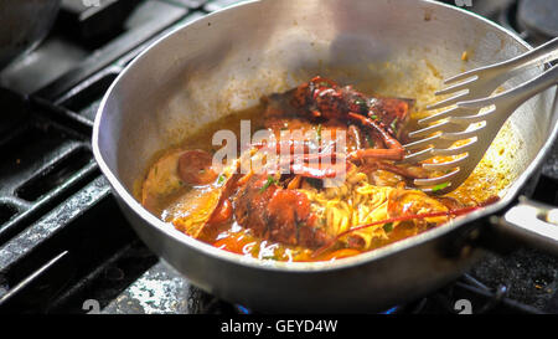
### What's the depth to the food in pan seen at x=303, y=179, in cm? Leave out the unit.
49

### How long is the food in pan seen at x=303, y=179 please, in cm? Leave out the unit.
21

